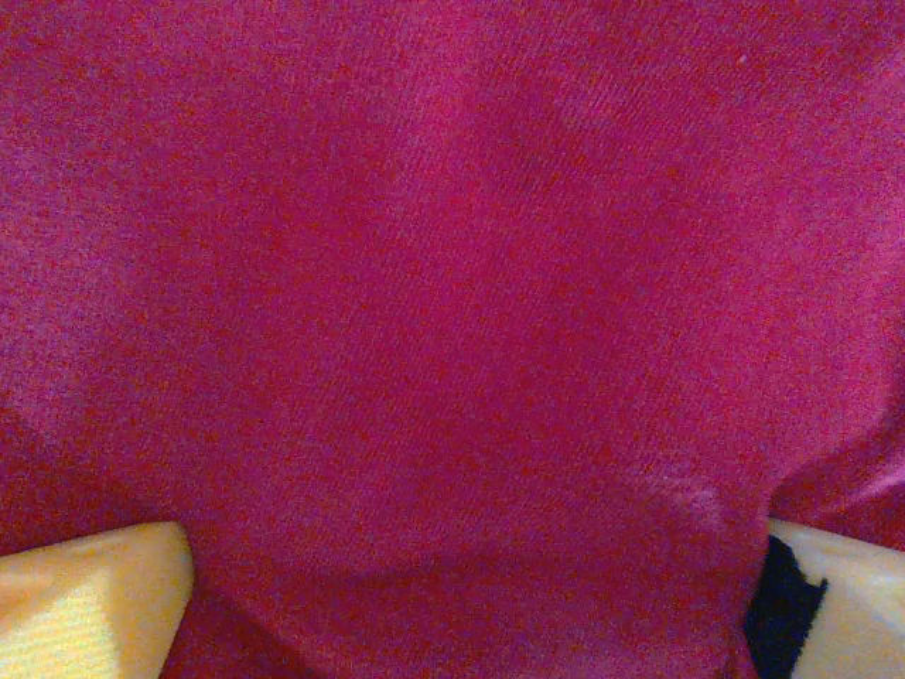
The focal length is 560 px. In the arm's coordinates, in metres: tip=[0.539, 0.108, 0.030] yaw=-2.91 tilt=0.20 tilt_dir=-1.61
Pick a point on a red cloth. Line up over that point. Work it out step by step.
Red cloth: at (453, 285)
Spot straight below the gripper: (452, 546)
Gap right in the image ≈ 0.000 m
Gap up in the image ≈ 0.044 m
Image right, in the arm's axes = (cos(yaw), sin(yaw)) = (cos(-2.91), sin(-2.91)) = (-0.973, -0.230)
Image up, in the arm's axes = (-sin(yaw), cos(yaw)) = (0.230, -0.973)
Move = gap right · image right + gap up · image up = 0.000 · (-0.973, -0.230) + 0.044 · (0.230, -0.973) = (0.010, -0.043) m
Goal = tip + move = (0.539, 0.108) + (0.010, -0.043) = (0.549, 0.065) m
Length of the move = √(0.010² + (-0.043)²) = 0.044 m
Lined up before the move (within 0.02 m)? 0.044 ≥ 0.02, so no
